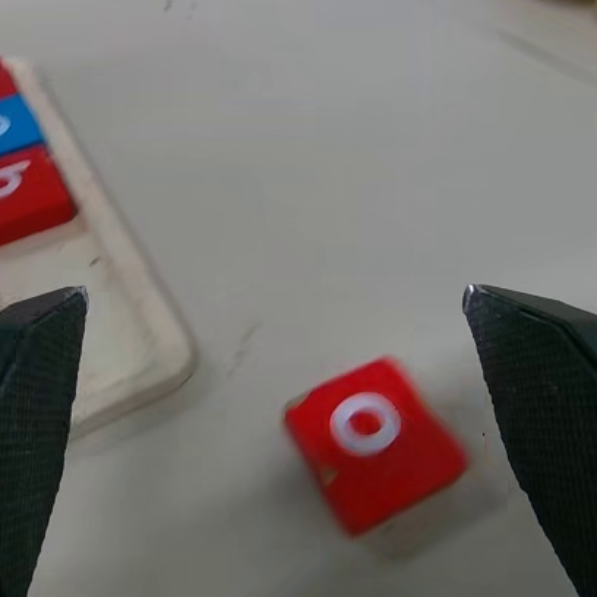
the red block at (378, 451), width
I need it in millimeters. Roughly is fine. about 29 mm
